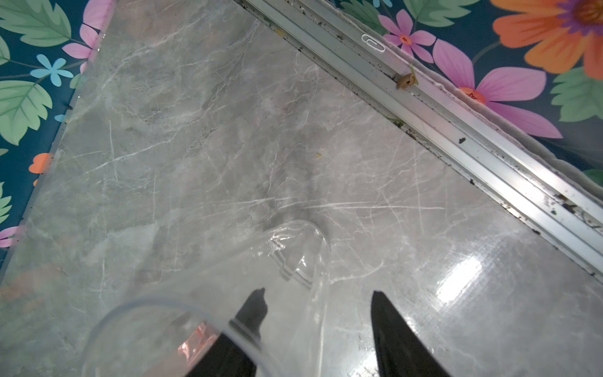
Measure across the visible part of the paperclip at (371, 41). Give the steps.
Real size ≈ 2.9 cm
Opposite edges: (361, 35), (384, 50)
Size in the image = sqrt((384 - 361)^2 + (50 - 35)^2) = 27 px
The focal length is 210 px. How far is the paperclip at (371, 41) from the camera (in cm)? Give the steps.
Distance from the camera = focal length * real size / size in the image = 210 * 2.9 / 27 = 22.6 cm
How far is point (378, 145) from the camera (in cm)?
18.1
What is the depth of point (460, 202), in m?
0.17
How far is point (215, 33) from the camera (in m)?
0.20
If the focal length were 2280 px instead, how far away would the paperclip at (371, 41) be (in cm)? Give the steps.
Distance from the camera = focal length * real size / size in the image = 2280 * 2.9 / 27 = 244.9 cm
